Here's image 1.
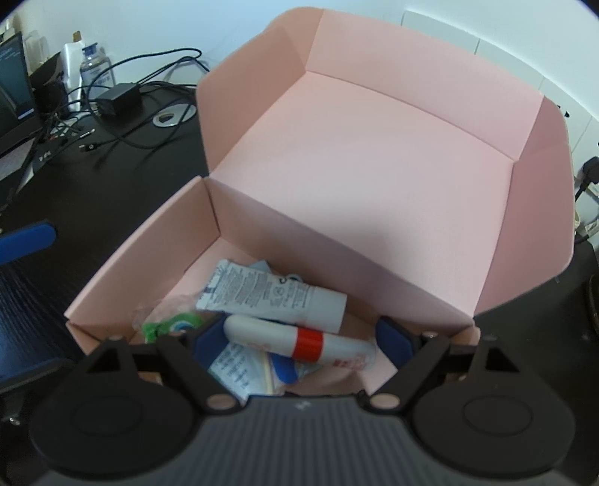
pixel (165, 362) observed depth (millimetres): 73
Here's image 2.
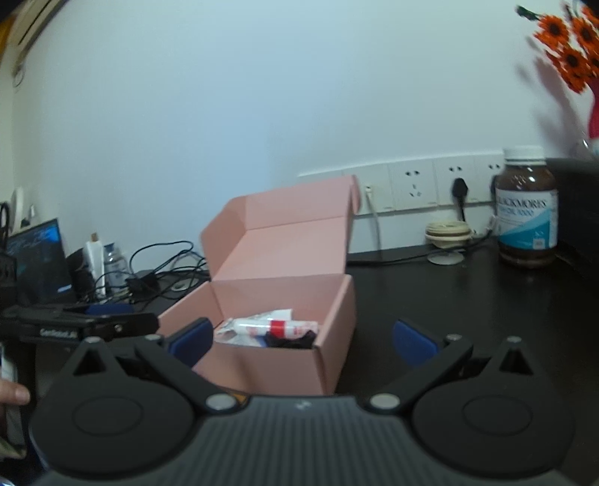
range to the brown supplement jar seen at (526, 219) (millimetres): 261
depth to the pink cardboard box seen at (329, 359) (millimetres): 181
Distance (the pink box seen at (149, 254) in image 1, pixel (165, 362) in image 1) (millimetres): 88
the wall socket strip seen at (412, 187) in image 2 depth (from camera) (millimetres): 456
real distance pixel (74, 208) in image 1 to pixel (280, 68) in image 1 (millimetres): 237
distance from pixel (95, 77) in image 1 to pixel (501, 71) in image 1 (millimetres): 635
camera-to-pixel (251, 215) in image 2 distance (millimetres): 404
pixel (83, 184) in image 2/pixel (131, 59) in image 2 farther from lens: pixel (83, 184) in image 2
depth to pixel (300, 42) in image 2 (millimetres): 424
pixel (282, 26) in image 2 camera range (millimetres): 418
